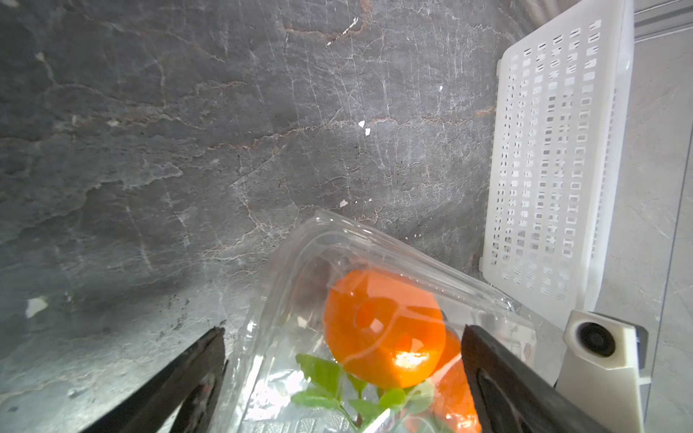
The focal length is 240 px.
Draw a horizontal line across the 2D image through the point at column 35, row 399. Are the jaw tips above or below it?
Above
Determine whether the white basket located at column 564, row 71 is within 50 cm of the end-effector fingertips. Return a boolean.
True
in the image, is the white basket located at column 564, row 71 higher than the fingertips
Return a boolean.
True
